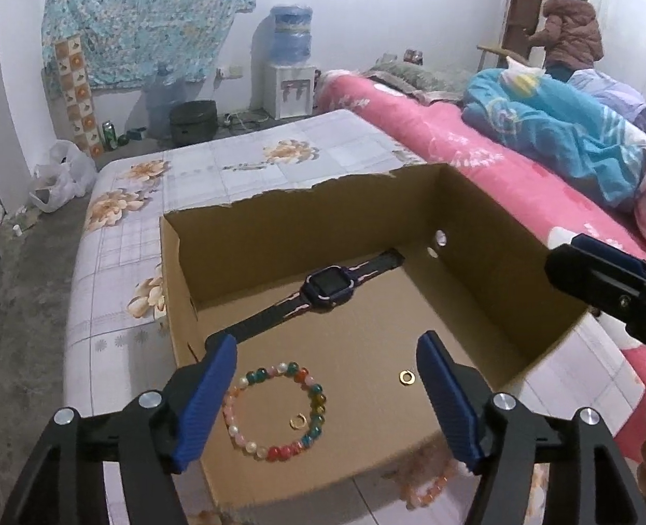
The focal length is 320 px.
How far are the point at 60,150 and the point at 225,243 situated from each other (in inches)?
64.60

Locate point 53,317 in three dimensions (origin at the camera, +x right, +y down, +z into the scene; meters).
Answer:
(-0.861, 0.179, 0.742)

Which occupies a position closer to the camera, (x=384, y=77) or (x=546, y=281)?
(x=546, y=281)

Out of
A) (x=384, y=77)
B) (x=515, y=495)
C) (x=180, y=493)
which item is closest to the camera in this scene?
(x=515, y=495)

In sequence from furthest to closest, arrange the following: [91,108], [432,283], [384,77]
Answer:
[91,108]
[384,77]
[432,283]

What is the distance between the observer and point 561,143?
513mm

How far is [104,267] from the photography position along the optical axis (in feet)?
1.064

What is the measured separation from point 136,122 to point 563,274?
6.891ft

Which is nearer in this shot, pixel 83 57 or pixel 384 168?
pixel 384 168

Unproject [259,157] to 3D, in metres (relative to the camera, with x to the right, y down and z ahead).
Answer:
(-0.113, -0.187, 0.543)

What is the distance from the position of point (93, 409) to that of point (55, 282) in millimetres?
973

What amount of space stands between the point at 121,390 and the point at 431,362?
0.262 m

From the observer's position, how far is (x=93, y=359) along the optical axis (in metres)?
0.240

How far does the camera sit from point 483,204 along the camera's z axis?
0.284 meters

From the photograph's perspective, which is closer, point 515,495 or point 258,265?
point 515,495

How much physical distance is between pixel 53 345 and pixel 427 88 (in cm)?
129.9

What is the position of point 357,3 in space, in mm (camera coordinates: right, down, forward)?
(226, -1696, 1582)

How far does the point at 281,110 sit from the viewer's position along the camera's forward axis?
1.794m

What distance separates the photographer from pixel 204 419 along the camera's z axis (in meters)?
0.078

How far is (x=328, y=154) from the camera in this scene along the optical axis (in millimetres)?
552

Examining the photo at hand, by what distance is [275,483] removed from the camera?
19.2cm

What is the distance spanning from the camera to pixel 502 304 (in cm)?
29.0

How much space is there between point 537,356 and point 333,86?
82.5 centimetres
